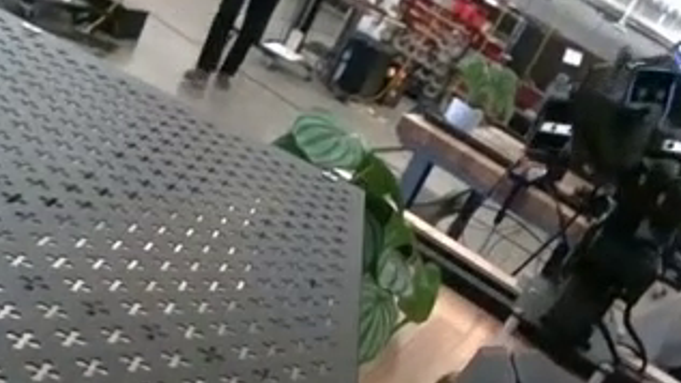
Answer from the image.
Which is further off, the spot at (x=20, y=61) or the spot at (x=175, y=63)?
spot at (x=175, y=63)

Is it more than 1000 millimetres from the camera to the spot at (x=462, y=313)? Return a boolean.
false

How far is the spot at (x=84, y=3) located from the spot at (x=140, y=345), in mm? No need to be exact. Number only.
3893

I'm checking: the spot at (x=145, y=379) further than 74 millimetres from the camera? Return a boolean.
true

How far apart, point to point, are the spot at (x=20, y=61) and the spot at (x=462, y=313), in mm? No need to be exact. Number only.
452

